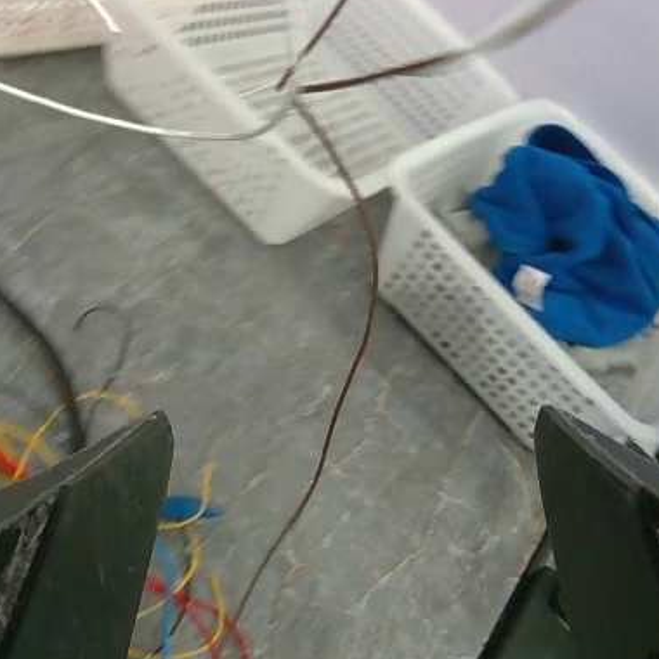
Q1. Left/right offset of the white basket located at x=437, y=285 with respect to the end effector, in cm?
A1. 5.7 cm right

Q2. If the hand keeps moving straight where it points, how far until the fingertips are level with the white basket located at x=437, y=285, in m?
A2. 0.257 m

